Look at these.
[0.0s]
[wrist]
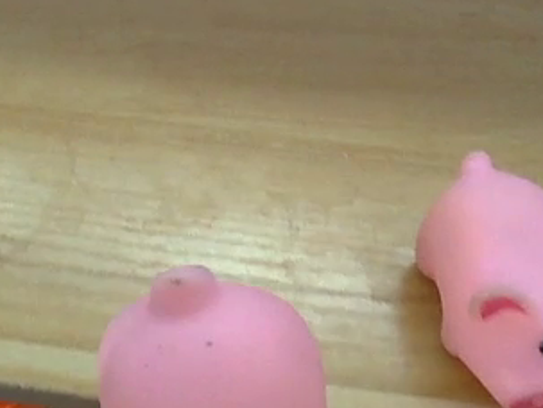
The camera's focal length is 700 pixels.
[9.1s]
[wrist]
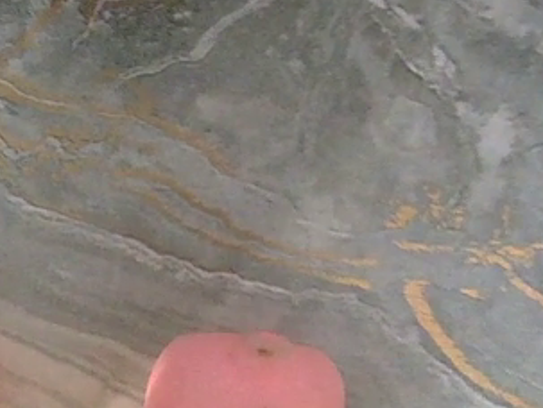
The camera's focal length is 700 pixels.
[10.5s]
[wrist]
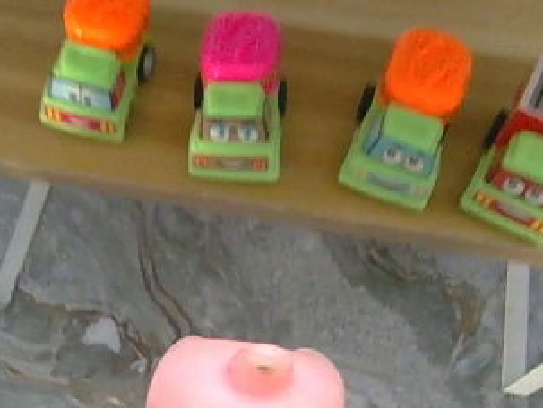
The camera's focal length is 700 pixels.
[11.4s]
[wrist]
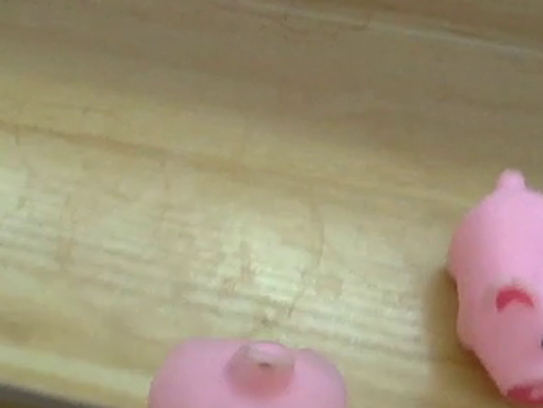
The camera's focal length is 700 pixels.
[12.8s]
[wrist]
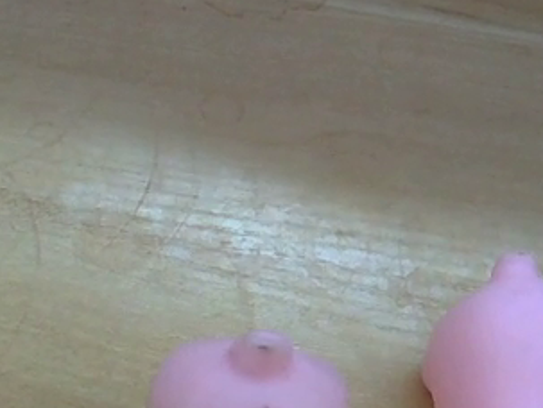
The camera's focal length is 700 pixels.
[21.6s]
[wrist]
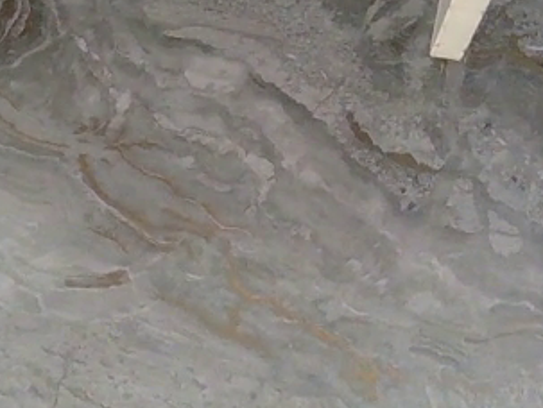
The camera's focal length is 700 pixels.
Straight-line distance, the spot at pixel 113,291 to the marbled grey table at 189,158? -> 5.8 cm
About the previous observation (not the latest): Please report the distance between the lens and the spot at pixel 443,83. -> 16.5 cm
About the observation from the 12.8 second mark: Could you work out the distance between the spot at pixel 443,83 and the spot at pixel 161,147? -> 6.7 cm
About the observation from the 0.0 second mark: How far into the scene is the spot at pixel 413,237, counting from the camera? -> 16.3 cm
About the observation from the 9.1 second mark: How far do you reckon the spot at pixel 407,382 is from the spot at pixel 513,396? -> 1.7 cm
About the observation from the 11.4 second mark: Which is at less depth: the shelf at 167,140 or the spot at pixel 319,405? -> the spot at pixel 319,405
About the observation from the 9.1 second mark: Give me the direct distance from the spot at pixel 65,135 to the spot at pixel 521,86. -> 7.3 cm
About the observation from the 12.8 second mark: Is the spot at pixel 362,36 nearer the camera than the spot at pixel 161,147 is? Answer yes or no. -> no
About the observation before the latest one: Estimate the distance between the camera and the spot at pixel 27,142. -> 14.4 cm
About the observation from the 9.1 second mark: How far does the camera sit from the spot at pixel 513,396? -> 11.3 cm
